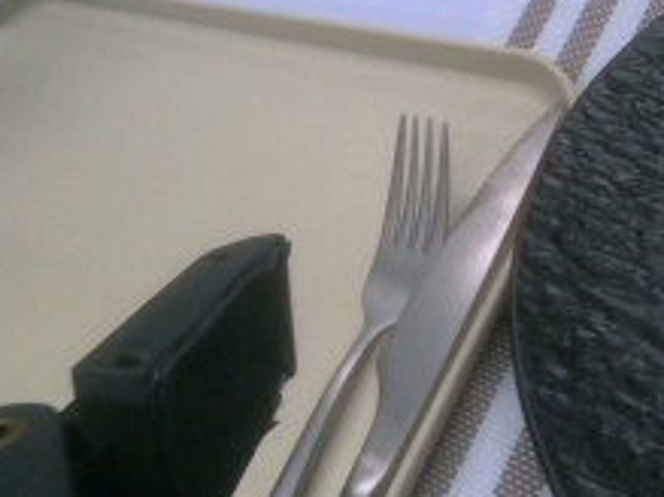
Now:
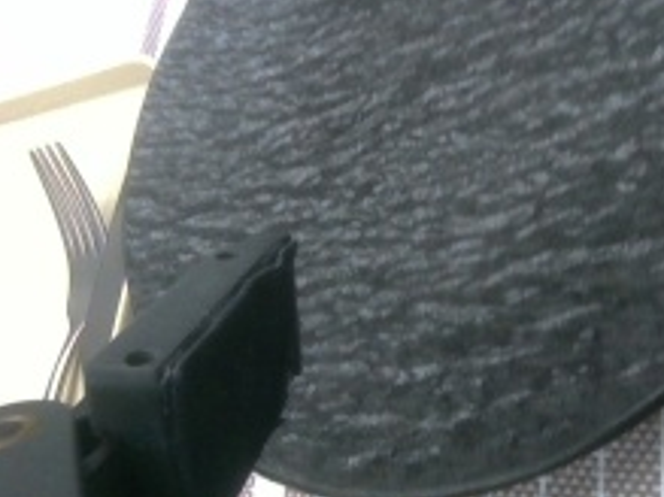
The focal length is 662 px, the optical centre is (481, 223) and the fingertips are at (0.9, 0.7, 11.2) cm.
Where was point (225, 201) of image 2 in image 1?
[641, 283]
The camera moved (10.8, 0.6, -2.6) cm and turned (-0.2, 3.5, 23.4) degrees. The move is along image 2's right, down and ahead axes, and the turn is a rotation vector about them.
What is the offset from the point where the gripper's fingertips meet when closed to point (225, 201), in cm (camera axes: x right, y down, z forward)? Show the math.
Match in image 1: (641, 283)
Lens distortion: small
Corrected for the turn = (641, 283) rotated by (0.2, -3.5, -23.4) degrees = (610, 220)
Parallax in x = 610 − 225 = 385 px
Pixels from centre = 610 − 481 = 129 px
Depth = (focal length × move right − pixels from centre × move ahead) ÷ parallax = (662 × 10.8 − 129 × (-2.6)) ÷ 385 = (7149.6 − (-335.4)) ÷ 385 = 7485 ÷ 385 = 19.4 cm
Right of the camera = (x − centre x) × depth ÷ focal length = (225 − 481) × 19.4 ÷ 662 = -7.5 cm
Down from the camera = (y − centre y) × depth ÷ focal length = (201 − 223) × 19.4 ÷ 662 = -0.6 cm
From the fingertips = (right, down, depth) − fingertips = (-7.5, -0.6, 19.4) − (0.9, 0.7, 11.2) = (-8.4, -1.3, 8.2) cm
Between the fingers? no
